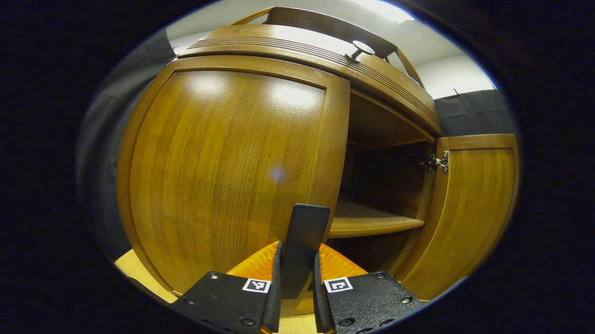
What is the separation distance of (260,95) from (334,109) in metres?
0.082

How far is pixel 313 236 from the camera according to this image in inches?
4.32

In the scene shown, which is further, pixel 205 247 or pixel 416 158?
pixel 416 158

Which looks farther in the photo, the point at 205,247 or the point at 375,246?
the point at 375,246

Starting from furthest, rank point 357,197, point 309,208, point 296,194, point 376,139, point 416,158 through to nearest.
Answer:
point 357,197, point 376,139, point 416,158, point 296,194, point 309,208

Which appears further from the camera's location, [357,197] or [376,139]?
[357,197]

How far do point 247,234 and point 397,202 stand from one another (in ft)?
1.226

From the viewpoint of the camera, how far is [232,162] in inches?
4.90

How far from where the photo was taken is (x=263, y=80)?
5.14 inches

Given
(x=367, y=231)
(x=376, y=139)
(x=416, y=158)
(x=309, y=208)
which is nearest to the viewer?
(x=309, y=208)

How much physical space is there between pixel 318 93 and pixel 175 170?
0.576 feet

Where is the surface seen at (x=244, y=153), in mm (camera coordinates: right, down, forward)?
(-47, -16, 127)

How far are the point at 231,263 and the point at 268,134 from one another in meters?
0.160

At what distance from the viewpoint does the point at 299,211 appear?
0.365 ft

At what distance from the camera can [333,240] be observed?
1.758 ft

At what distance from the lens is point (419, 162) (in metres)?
0.273

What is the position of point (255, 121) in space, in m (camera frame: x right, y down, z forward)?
(-0.038, -0.051, 0.130)

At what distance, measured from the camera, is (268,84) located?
5.20 inches

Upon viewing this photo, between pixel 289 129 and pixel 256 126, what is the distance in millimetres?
32

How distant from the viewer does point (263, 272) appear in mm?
76

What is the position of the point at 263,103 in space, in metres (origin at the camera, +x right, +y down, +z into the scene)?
(-0.032, -0.074, 0.131)

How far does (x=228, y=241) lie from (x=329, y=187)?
121 mm

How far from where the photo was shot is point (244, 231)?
0.125 metres
